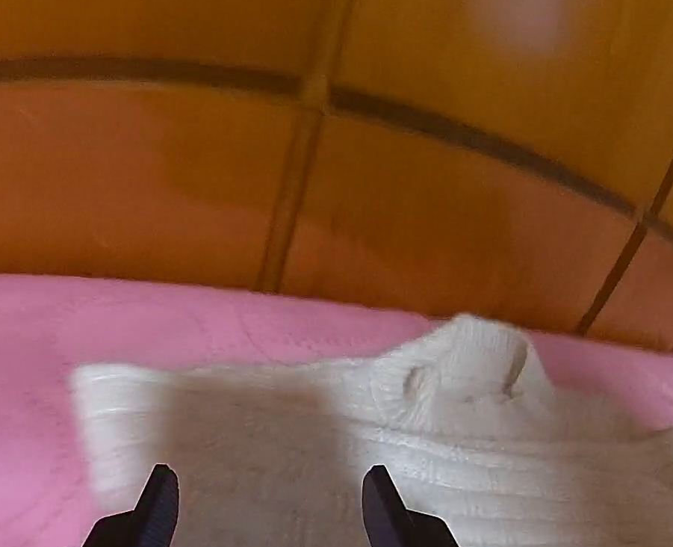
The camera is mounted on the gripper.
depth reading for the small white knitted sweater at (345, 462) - 199 mm
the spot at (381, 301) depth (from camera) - 361 mm
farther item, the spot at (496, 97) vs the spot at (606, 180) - the spot at (606, 180)
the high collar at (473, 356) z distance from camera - 303 mm
